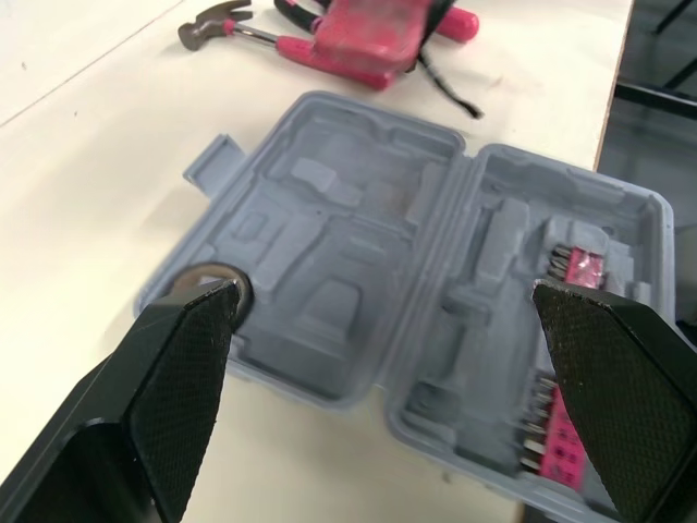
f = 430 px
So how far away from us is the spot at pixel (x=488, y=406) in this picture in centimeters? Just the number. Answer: 20.0
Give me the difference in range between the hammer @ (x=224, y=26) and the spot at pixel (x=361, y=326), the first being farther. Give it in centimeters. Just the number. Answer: 14.8
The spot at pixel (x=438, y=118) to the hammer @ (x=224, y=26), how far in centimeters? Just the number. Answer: 20.1
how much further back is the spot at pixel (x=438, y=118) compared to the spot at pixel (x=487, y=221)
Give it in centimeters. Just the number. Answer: 7.1
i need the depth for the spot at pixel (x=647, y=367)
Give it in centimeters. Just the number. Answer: 6.5
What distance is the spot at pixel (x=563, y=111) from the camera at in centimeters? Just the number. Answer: 33.5
